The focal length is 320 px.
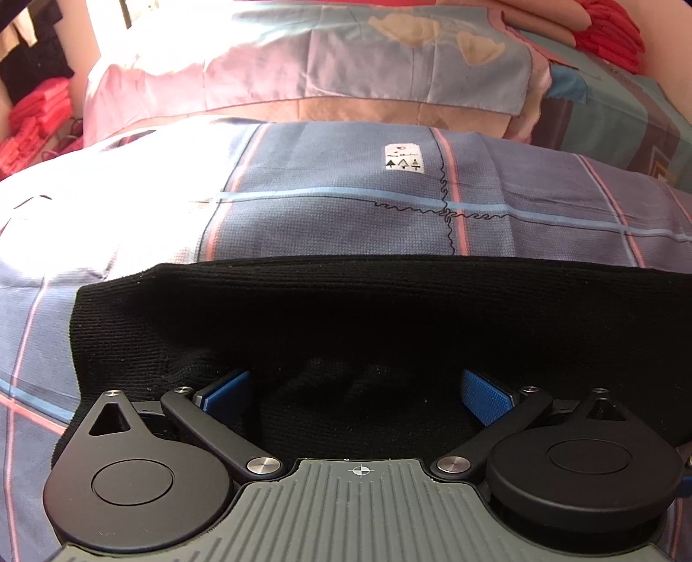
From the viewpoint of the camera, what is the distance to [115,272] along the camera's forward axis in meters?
0.17

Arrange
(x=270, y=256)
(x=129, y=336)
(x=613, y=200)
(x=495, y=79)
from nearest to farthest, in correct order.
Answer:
(x=129, y=336)
(x=270, y=256)
(x=613, y=200)
(x=495, y=79)

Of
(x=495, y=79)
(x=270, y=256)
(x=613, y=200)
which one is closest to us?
(x=270, y=256)

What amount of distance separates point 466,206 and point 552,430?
16.3 cm

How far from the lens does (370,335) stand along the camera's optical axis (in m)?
0.14

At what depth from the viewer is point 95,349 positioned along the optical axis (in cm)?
12.9

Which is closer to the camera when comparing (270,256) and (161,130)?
(270,256)

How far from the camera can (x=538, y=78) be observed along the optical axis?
0.47m

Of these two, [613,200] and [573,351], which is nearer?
[573,351]

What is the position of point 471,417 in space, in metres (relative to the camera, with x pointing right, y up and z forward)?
(0.053, -0.057, 0.134)

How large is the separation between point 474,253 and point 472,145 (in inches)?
4.28

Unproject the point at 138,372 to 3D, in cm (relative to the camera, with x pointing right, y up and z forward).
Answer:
(-10.6, -3.8, 12.7)

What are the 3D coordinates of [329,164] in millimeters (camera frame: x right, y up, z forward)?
(-19, 90, 215)

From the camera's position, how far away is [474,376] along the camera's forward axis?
125mm

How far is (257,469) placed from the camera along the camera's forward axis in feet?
0.21

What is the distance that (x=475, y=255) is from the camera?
184mm

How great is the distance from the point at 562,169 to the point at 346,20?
1.889 ft

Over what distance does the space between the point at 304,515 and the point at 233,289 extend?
104 millimetres

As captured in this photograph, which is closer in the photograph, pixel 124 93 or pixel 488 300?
pixel 488 300

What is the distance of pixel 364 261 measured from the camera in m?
0.14

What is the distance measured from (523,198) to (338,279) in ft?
0.52

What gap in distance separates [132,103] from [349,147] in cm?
68.4

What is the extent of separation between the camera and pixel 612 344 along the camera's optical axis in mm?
142
